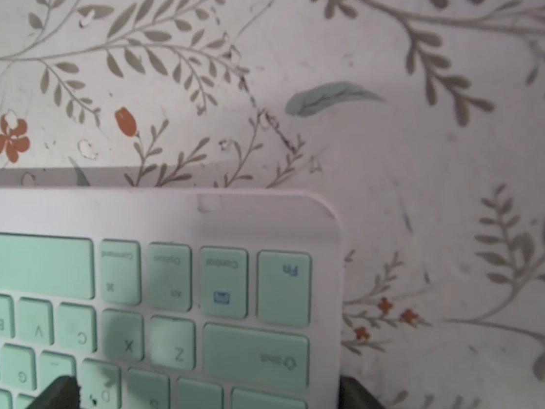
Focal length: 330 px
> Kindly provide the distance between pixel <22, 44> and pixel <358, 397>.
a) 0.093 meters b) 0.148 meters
b
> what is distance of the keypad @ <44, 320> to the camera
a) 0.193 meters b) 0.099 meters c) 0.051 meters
b
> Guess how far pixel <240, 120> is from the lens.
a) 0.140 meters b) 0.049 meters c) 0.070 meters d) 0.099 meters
d
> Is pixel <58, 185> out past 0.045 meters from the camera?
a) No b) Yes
b
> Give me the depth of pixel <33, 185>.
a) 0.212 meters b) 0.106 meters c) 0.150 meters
b
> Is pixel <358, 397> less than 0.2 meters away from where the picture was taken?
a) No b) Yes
b
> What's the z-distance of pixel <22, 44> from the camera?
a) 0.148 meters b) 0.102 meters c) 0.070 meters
b
